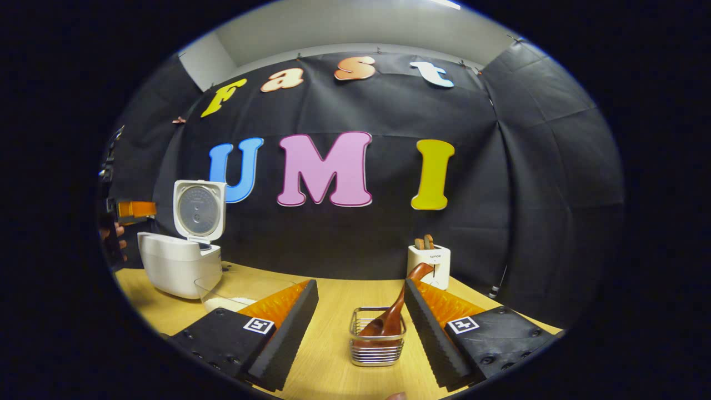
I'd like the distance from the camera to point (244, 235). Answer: 25.4 inches.
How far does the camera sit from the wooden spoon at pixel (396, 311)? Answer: 8.2 inches.
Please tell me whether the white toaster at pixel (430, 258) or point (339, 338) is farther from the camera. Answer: The white toaster at pixel (430, 258).
